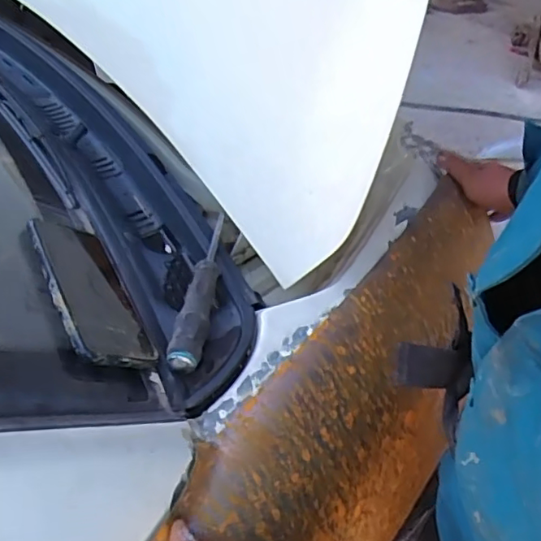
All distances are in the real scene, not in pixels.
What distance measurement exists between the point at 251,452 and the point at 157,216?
30.5 cm

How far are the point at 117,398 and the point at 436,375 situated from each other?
0.791 feet

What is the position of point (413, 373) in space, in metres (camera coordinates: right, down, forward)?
(0.105, 0.076, 0.420)

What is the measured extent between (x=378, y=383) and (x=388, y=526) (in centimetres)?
24.3

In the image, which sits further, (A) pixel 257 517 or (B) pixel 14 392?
(A) pixel 257 517

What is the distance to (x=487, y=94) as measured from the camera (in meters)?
2.26

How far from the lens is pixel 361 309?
55.5cm

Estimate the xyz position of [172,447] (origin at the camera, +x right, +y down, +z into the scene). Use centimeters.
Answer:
(-7.1, 12.9, 41.4)

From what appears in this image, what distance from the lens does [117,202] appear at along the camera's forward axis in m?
0.66

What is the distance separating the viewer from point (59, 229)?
52.3 cm

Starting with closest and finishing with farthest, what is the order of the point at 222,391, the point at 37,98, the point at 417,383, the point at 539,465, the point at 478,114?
the point at 539,465 < the point at 417,383 < the point at 222,391 < the point at 37,98 < the point at 478,114

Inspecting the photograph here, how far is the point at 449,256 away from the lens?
2.250ft

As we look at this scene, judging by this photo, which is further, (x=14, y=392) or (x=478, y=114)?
(x=478, y=114)

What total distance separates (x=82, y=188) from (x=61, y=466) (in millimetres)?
350

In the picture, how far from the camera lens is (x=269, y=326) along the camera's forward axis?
52.1 centimetres

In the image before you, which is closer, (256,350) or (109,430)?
(109,430)

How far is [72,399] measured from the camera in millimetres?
393

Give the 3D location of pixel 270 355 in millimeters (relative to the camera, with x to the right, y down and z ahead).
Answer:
(0, 75, 504)

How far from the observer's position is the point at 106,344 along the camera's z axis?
1.437 feet

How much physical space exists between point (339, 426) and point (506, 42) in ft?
8.36

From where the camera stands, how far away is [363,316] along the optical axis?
554mm

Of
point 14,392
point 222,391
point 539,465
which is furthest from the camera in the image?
point 222,391
